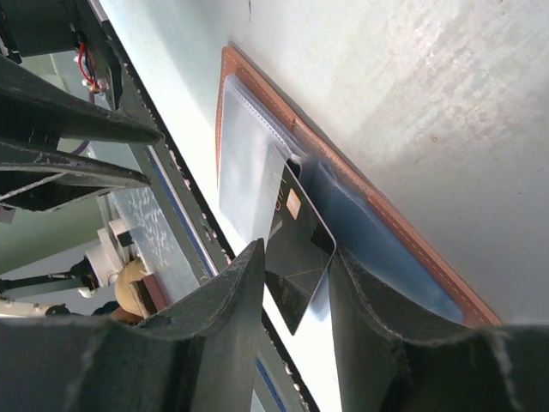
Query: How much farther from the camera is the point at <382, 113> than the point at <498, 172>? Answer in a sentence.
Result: From the camera, the point at <382, 113> is more distant than the point at <498, 172> by 0.024 m.
